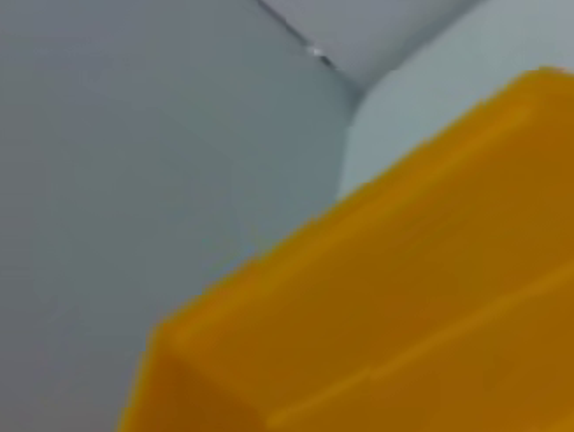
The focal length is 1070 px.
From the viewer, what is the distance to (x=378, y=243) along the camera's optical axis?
351mm

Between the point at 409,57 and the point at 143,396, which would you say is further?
the point at 409,57

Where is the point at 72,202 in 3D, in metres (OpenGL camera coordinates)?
(-0.103, 0.006, -0.511)

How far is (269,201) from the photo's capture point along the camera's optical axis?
0.624m

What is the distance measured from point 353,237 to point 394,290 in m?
0.026

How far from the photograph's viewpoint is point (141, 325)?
1.649 ft

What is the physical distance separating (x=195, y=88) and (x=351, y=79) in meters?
0.163

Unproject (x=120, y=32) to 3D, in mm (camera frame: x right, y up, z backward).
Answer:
(-94, 103, -606)

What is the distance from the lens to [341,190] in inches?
26.59

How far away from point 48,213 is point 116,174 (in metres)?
0.056

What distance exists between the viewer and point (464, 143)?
321 millimetres

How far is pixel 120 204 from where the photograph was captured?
535 millimetres

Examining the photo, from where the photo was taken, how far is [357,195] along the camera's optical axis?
34.7 centimetres

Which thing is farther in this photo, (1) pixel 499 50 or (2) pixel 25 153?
(1) pixel 499 50

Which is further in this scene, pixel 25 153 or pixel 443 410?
pixel 25 153

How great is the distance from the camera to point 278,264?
37.1 cm

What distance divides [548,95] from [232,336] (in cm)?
15.2

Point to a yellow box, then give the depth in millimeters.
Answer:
[539, 408], 382 millimeters
